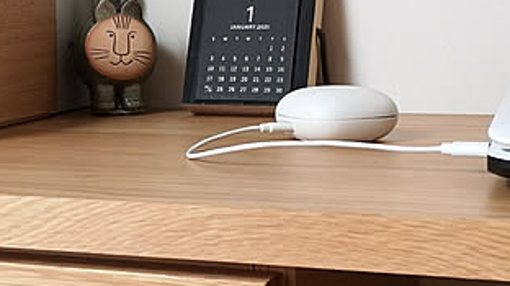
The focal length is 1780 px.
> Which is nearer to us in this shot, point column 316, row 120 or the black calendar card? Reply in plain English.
Of point column 316, row 120 and the black calendar card, nearest the camera position is point column 316, row 120.
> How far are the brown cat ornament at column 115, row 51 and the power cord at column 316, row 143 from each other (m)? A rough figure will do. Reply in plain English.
The power cord at column 316, row 143 lies at a distance from the brown cat ornament at column 115, row 51 of about 0.3 m.
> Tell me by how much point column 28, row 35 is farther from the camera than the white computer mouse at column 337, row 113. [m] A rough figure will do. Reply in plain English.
Point column 28, row 35 sits deeper in the scene than the white computer mouse at column 337, row 113, by 0.2 m.
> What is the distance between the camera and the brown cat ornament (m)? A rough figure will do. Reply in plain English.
The camera sees the brown cat ornament at a depth of 1.6 m.
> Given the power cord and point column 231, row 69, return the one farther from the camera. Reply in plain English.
Of the power cord and point column 231, row 69, the more remote from the camera is point column 231, row 69.
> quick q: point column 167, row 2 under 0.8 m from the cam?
No.
